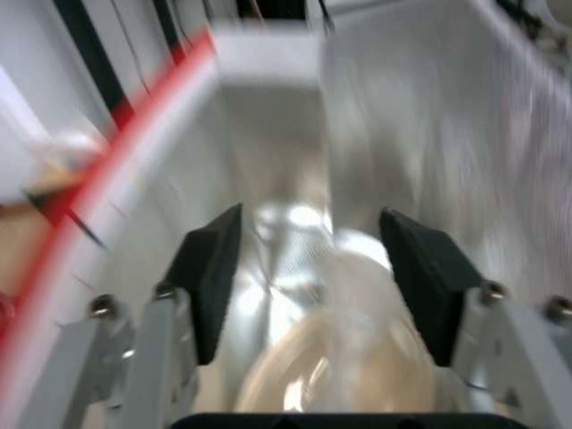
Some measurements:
Query: Say which is more distant from the camera: the surface at (25, 182) or the surface at (87, 131).
Result: The surface at (25, 182)
Query: What's the camera depth reading for the surface at (46, 57) (centimeters)?
Result: ~65.8 centimetres
Query: the depth at the surface at (24, 114) (centimeters)?
Result: ~60.3 centimetres
